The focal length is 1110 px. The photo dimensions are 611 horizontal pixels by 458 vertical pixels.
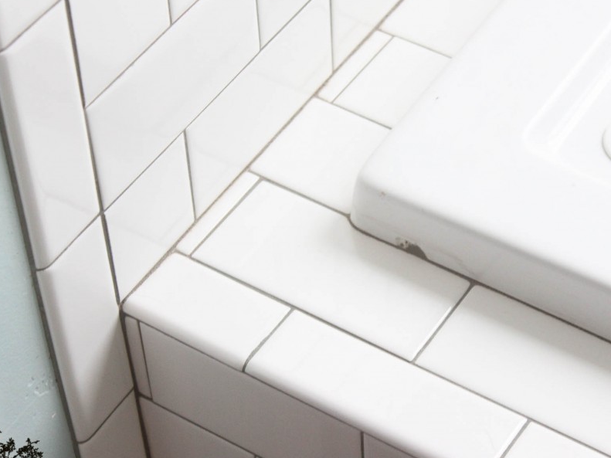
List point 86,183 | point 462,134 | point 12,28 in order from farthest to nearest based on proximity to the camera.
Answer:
point 462,134, point 86,183, point 12,28

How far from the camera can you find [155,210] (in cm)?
82

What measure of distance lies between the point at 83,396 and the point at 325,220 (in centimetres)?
23

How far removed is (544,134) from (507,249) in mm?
151

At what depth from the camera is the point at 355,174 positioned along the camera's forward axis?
910mm

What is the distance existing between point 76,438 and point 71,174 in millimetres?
248

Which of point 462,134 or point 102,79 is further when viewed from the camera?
point 462,134

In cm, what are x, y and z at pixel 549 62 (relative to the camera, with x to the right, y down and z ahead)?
(20, -14, 92)

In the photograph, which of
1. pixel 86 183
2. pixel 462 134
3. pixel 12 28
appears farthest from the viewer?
pixel 462 134

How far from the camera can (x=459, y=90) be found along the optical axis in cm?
89

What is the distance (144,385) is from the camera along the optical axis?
894mm

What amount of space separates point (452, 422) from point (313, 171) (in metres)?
0.26

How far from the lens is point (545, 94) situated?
0.90 meters

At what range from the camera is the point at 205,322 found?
81 centimetres

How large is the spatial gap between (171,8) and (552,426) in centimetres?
38

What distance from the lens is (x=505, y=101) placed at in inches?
34.9

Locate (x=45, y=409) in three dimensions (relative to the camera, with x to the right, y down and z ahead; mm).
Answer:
(-188, 131, 811)

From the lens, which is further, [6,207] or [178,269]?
[178,269]

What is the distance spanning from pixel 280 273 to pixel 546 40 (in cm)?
31

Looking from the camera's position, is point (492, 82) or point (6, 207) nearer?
point (6, 207)

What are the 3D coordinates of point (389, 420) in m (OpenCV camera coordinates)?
(0.06, 0.13, 0.75)

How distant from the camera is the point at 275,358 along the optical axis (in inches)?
30.9

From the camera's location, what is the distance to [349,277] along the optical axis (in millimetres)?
831
